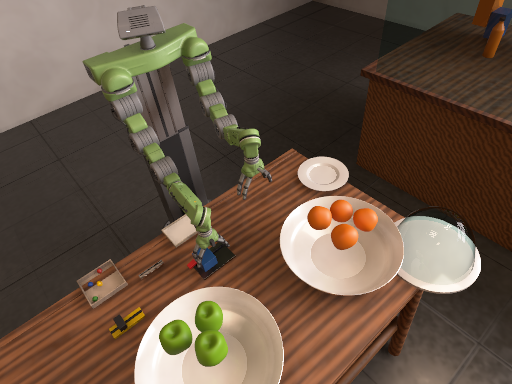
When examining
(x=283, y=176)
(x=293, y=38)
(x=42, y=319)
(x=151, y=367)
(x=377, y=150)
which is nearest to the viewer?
(x=151, y=367)

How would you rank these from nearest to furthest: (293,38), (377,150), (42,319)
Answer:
1. (42,319)
2. (377,150)
3. (293,38)

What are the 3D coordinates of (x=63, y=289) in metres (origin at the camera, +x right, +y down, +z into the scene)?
(-1.360, 0.689, 2.498)

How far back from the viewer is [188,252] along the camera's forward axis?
66.50 inches

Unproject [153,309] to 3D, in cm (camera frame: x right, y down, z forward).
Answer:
(-43.5, 49.8, 149.9)

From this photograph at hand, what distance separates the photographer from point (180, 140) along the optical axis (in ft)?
6.665

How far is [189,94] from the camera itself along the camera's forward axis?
4.234 metres

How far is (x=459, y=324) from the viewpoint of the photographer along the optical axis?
2103mm

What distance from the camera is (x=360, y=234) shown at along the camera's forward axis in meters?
1.656

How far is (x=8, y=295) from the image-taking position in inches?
98.47

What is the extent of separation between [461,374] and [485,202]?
1.107 metres

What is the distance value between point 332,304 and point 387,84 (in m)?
1.640

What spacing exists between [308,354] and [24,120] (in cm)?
423.3

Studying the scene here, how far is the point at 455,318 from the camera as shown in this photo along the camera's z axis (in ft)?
6.988

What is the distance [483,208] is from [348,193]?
1.189 metres

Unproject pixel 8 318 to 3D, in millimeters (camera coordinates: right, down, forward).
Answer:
(-1664, 850, 2376)

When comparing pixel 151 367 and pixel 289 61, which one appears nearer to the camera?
pixel 151 367

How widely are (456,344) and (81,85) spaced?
4.538m

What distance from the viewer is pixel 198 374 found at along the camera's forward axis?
129.7 centimetres

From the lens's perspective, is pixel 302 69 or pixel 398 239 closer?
pixel 398 239

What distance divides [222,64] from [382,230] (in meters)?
3.761

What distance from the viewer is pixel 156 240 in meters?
1.749

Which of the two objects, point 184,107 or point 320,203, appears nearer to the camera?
point 320,203
